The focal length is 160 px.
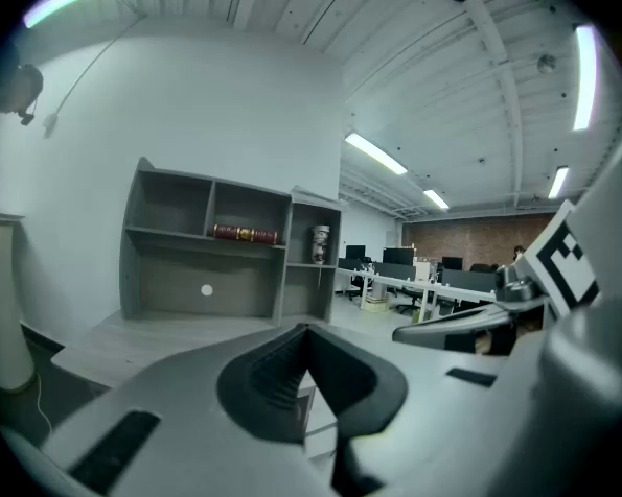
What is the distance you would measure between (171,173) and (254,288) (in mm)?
572

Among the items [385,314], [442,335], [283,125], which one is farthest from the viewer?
[385,314]

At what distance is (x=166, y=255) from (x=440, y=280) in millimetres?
3386

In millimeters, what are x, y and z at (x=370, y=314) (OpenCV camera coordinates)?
(1117, 1248, 2738)

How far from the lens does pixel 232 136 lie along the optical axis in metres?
0.620

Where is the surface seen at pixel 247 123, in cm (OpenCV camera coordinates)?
(-32.5, -64.1, 64.8)

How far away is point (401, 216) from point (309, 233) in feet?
16.174

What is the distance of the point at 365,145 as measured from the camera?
170.5 centimetres

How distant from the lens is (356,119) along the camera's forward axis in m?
1.711

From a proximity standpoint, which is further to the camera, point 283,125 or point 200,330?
point 283,125

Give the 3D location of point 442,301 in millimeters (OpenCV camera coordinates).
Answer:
(2948, 1189, 2853)

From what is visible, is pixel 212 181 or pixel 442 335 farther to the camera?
pixel 212 181

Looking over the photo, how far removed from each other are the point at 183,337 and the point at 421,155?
3462 millimetres

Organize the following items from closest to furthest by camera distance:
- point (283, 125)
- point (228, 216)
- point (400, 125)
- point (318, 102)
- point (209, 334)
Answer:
point (209, 334)
point (228, 216)
point (283, 125)
point (318, 102)
point (400, 125)

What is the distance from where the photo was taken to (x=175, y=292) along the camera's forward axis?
526mm

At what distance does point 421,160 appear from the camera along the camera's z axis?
7.479 feet

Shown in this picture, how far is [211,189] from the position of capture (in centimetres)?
47.9

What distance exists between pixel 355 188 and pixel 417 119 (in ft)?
7.313

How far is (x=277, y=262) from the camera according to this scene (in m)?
0.700

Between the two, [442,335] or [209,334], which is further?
[209,334]

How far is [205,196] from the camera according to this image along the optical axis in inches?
22.39

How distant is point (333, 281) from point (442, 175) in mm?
3597

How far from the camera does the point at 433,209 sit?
4031 millimetres
